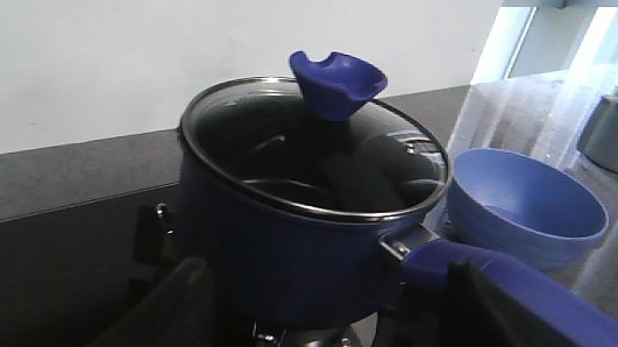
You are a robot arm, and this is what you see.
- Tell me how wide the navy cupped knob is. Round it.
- 0.05 meters
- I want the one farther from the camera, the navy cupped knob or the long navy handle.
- the navy cupped knob
